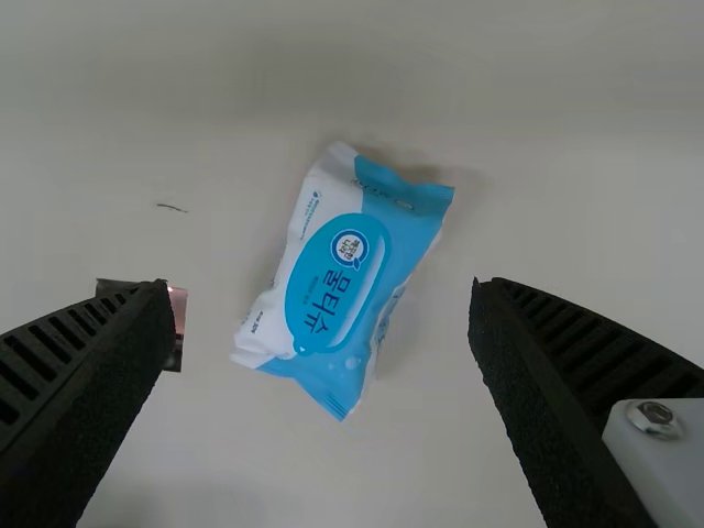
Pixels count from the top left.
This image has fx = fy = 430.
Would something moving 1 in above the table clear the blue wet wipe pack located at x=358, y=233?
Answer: no
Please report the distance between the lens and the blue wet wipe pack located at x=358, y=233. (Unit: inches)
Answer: 9.2 in
